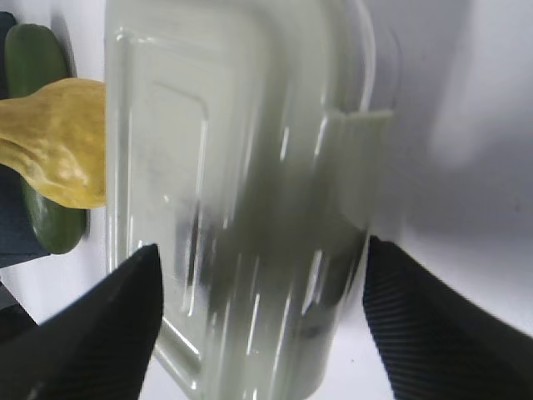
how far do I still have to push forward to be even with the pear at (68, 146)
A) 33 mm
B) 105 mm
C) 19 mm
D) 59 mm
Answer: B
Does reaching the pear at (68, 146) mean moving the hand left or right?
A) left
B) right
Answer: A
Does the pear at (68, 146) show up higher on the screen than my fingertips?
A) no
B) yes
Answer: B
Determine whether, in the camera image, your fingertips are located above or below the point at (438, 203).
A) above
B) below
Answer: B
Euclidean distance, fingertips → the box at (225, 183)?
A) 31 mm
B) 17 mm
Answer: A
